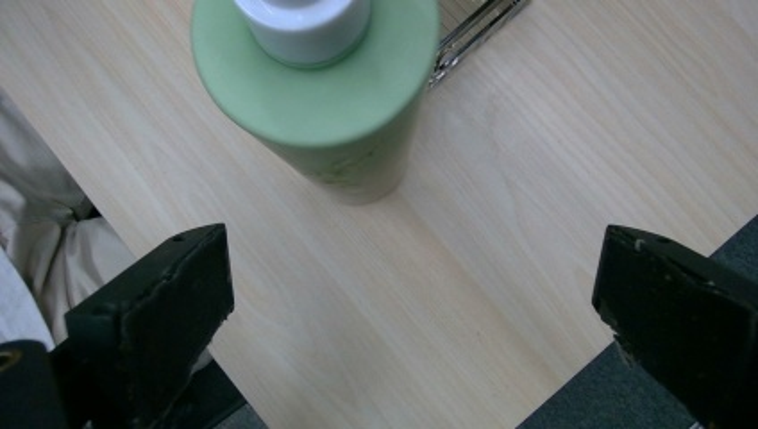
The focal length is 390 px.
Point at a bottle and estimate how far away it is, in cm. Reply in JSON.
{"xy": [313, 67], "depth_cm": 11.3}
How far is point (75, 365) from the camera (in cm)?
5.8
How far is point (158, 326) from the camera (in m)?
0.066
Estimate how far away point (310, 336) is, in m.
0.294
